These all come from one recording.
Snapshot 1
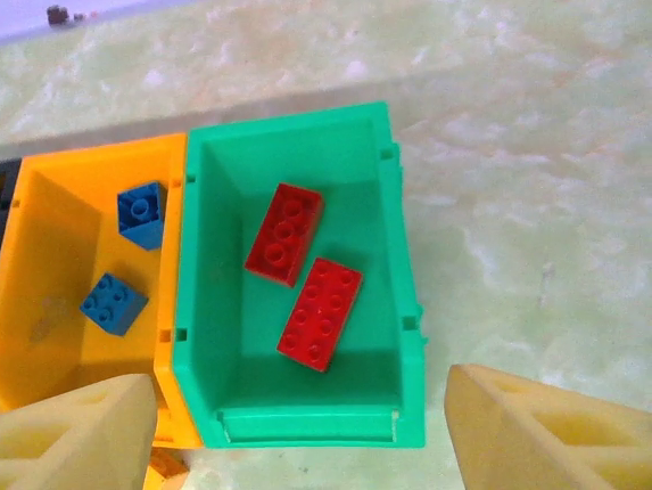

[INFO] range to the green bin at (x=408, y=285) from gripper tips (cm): 12.9
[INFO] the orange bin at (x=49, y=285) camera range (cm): 29.4
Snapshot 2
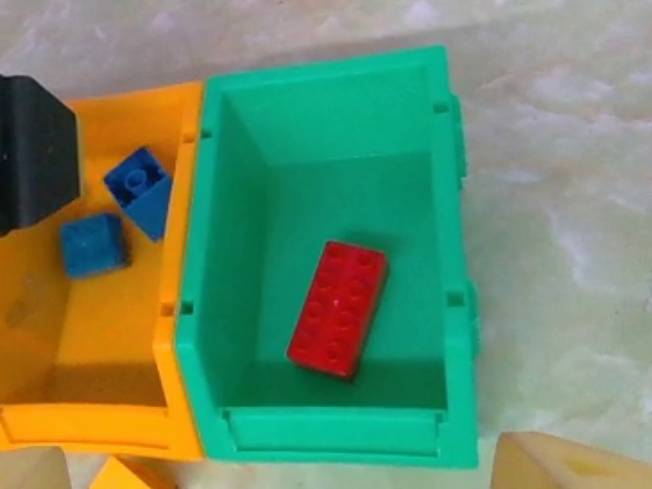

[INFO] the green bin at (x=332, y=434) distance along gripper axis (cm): 16.0
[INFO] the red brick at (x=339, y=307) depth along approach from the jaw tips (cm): 21.8
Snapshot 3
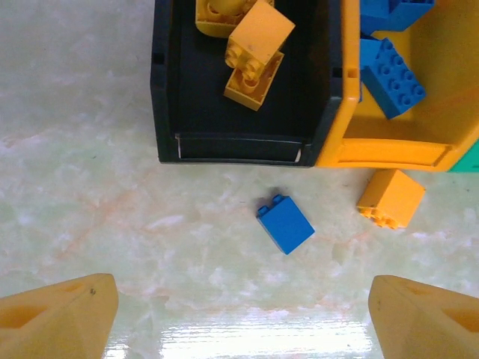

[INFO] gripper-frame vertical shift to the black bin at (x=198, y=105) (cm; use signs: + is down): -0.6
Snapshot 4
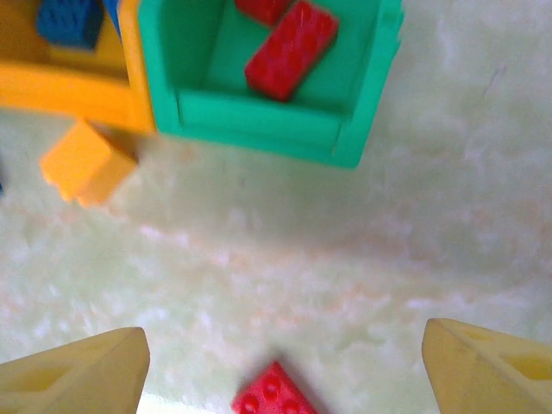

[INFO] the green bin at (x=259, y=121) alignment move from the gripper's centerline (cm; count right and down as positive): [-1.2, -3.8]
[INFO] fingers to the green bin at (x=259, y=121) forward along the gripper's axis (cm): 12.0
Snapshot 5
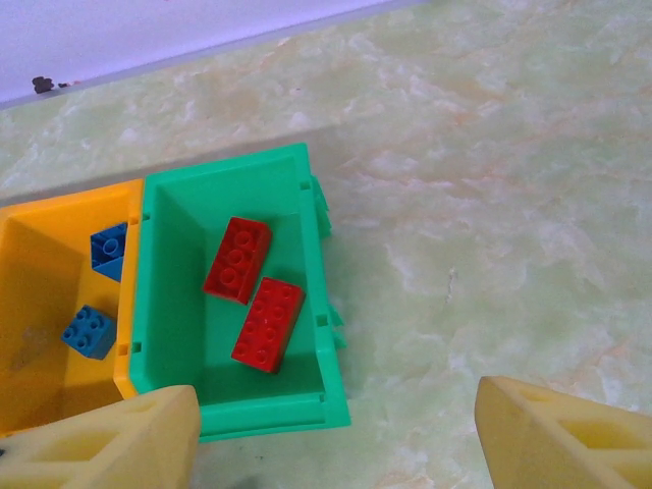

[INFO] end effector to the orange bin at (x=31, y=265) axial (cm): 20.2
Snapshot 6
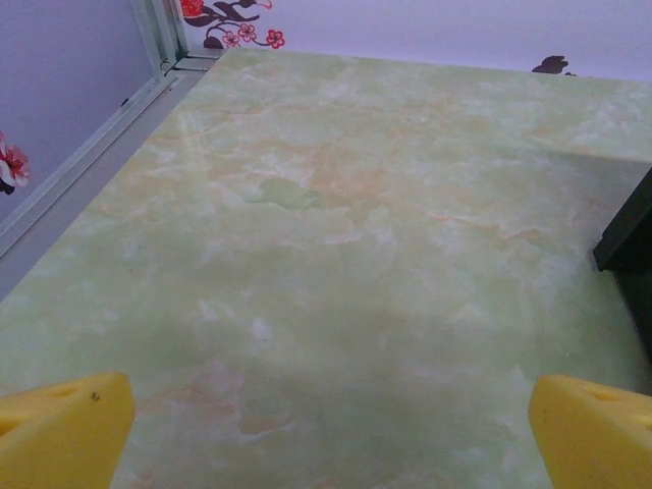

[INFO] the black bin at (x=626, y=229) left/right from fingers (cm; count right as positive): 14.0
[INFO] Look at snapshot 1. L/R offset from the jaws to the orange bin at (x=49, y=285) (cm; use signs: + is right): -16.3
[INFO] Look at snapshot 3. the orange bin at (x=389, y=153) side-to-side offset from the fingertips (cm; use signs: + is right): 11.6
